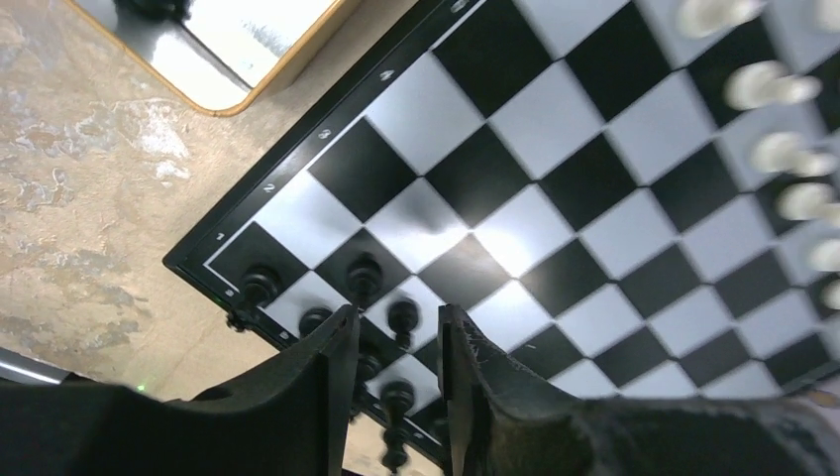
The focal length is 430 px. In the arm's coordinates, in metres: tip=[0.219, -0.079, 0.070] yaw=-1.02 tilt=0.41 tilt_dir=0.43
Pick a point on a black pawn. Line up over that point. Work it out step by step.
Black pawn: at (403, 314)
Going straight down, the gripper lands at: (402, 263)
Gap right in the image: about 0.000 m
Gap up in the image: about -0.025 m
Image right, in the arm's axes = (cos(yaw), sin(yaw)) = (cos(-1.02), sin(-1.02)) = (0.523, -0.852)
Image up, in the arm's axes = (-sin(yaw), cos(yaw)) = (0.852, 0.523)
Move = gap right * image right + gap up * image up = 0.000 * (0.523, -0.852) + (-0.025) * (0.852, 0.523) = (-0.021, -0.013) m
Goal = tip + move = (0.219, -0.079) + (-0.021, -0.013) = (0.198, -0.092) m
Distance to move = sqrt((-0.021)^2 + (-0.013)^2) = 0.025 m
Lined up before moving (within 0.02 m)? 0.025 >= 0.02, so no
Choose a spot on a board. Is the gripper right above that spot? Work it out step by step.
Board: at (517, 158)
Going straight down, the gripper lands at: (402, 263)
Gap right in the image: about 0.045 m
Gap up in the image: about 0.046 m
Image right, in the arm's axes = (cos(yaw), sin(yaw)) = (cos(-1.02), sin(-1.02)) = (0.523, -0.852)
Image up, in the arm's axes = (-sin(yaw), cos(yaw)) = (0.852, 0.523)
Move = gap right * image right + gap up * image up = 0.045 * (0.523, -0.852) + 0.046 * (0.852, 0.523) = (0.063, -0.014) m
Goal = tip + move = (0.219, -0.079) + (0.063, -0.014) = (0.282, -0.093) m
Distance to move = sqrt(0.063^2 + (-0.014)^2) = 0.065 m
Lined up (within 0.02 m)? 0.065 >= 0.02, so no
